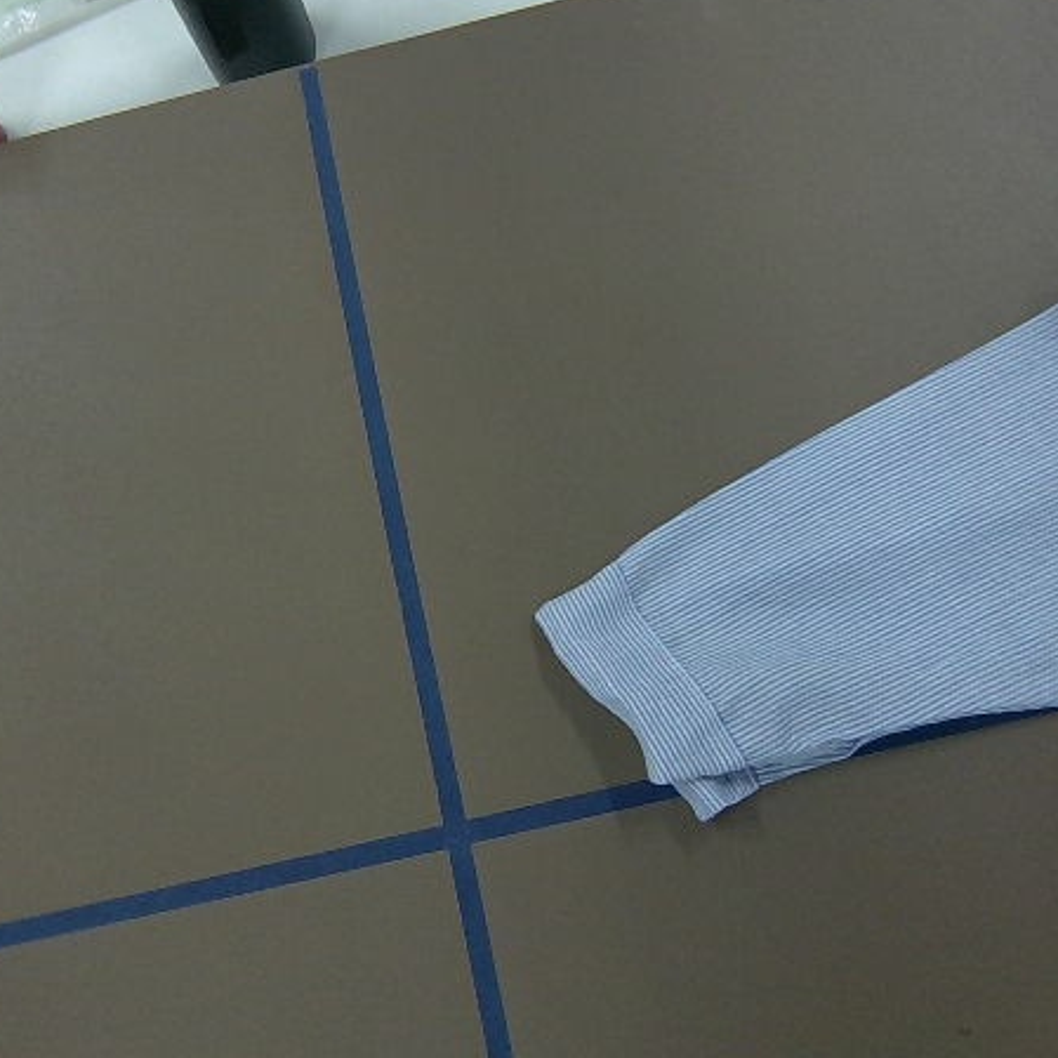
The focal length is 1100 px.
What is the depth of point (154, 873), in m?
0.48
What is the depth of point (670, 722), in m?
0.46
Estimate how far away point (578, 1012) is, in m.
0.45
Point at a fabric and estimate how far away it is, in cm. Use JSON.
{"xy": [1014, 538], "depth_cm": 48.1}
